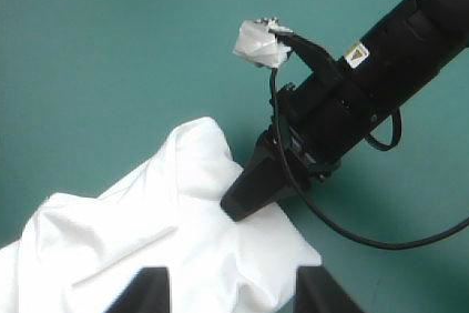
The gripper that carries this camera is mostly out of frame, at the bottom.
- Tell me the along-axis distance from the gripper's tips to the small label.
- 10.4 inches
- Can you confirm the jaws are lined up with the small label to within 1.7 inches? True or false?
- false
